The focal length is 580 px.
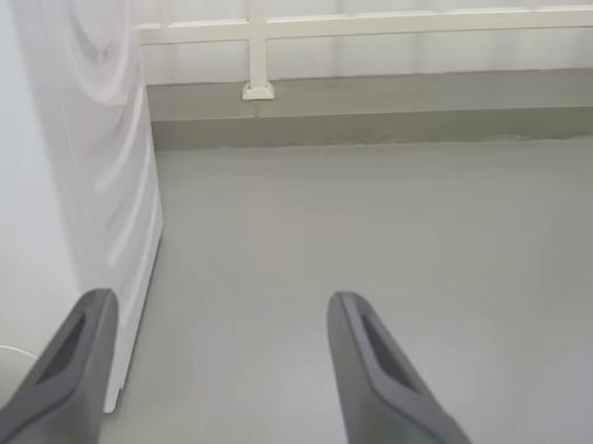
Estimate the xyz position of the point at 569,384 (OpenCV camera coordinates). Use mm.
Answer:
(328, 200, 741)

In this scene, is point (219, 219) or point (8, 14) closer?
point (8, 14)

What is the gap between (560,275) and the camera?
0.94 metres

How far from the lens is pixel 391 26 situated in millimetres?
1367

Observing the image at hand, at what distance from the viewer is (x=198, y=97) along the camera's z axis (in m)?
1.42

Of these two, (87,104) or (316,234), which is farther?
(316,234)

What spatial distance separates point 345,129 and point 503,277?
53.7cm

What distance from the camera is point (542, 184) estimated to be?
1.19 m

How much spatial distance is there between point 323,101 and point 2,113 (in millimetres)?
1002

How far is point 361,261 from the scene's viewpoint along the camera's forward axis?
96.0cm

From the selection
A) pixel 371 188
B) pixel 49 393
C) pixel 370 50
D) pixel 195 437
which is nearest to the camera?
pixel 49 393

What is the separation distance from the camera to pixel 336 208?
3.612 feet

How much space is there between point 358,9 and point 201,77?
403 mm

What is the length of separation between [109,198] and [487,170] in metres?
0.84

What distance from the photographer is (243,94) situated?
141.9 centimetres

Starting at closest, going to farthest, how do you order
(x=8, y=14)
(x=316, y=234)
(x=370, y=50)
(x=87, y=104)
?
1. (x=8, y=14)
2. (x=87, y=104)
3. (x=316, y=234)
4. (x=370, y=50)

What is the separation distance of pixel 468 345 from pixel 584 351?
143 millimetres

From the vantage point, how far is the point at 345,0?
1.36 metres

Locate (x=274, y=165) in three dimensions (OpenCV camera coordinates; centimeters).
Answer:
(-5.2, -12.2, 126.1)

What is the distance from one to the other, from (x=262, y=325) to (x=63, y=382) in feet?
2.45

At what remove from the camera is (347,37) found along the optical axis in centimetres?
150.0

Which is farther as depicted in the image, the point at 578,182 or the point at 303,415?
the point at 578,182

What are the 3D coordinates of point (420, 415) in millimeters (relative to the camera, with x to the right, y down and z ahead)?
(17, 27, 83)
